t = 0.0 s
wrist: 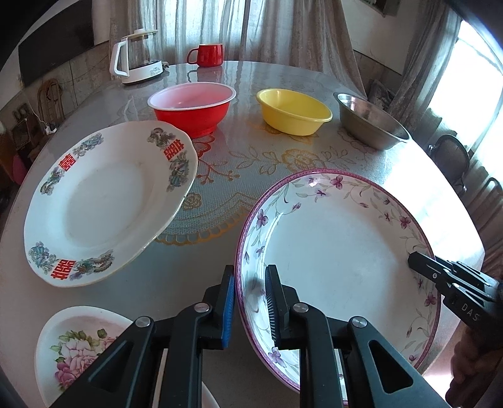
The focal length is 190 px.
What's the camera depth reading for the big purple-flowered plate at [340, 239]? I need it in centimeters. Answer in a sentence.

The distance from the camera to the big purple-flowered plate at [340, 239] is 15.6cm.

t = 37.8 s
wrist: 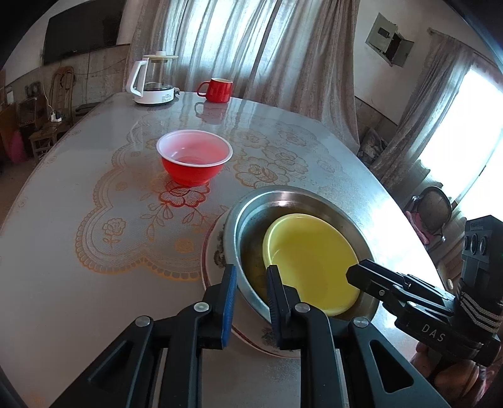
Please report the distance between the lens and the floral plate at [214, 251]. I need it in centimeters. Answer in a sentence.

From the lens, the floral plate at [214, 251] is about 17.8cm away.

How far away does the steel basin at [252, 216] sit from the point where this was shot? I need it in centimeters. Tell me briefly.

The depth of the steel basin at [252, 216] is 19.7cm.

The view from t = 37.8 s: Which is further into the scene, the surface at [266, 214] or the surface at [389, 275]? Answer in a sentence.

Of the two, the surface at [266, 214] and the surface at [389, 275], the farther is the surface at [266, 214].

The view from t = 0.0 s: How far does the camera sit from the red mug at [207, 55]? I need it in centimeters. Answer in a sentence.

From where the picture was taken, the red mug at [207, 55] is about 44.1cm away.

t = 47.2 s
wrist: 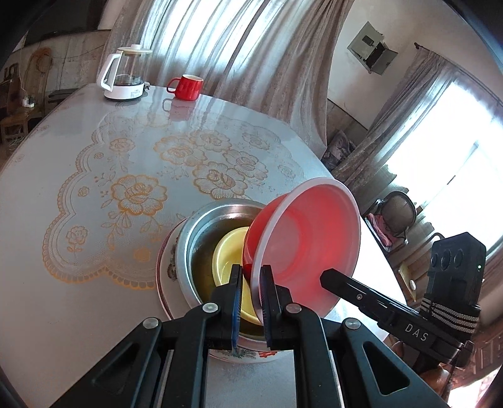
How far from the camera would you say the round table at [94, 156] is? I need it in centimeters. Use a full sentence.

The camera's distance to the round table at [94, 156] comes out to 26.2cm.

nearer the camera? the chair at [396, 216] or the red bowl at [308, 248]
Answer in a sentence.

Between the chair at [396, 216] and the red bowl at [308, 248], the one more in the foreground is the red bowl.

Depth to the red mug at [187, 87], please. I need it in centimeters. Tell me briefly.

The red mug at [187, 87] sits 51.8cm from the camera.

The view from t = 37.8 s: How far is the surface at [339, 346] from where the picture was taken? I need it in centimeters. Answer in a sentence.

The range from the camera to the surface at [339, 346] is 6.0cm.

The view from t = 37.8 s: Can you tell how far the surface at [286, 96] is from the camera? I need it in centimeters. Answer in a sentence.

In camera coordinates, the surface at [286, 96] has a depth of 149.6cm.

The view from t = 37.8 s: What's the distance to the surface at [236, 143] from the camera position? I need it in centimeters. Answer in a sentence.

The distance between the lens and the surface at [236, 143] is 41.6cm.

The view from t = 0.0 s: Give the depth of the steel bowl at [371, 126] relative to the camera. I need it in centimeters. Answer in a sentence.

The distance from the camera to the steel bowl at [371, 126] is 23.0cm.

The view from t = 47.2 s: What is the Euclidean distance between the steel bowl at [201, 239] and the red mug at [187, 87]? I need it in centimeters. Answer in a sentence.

In the real scene, the steel bowl at [201, 239] and the red mug at [187, 87] are separated by 58.2cm, point to point.

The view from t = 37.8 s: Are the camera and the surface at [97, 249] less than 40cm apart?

Yes.

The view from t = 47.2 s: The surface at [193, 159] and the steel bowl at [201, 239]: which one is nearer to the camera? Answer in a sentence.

Of the surface at [193, 159] and the steel bowl at [201, 239], nearest the camera position is the steel bowl at [201, 239].

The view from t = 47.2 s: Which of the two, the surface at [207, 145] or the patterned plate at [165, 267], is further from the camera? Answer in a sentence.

Given the surface at [207, 145] and the patterned plate at [165, 267], the farther one from the lens is the surface at [207, 145].

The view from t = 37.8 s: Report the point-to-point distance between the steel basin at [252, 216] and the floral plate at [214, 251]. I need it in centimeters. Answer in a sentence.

The direct distance between the steel basin at [252, 216] and the floral plate at [214, 251] works out to 5.2cm.

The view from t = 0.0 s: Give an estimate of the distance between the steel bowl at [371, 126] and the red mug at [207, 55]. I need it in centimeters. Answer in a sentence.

The 3D distance between the steel bowl at [371, 126] and the red mug at [207, 55] comes to 53.9cm.

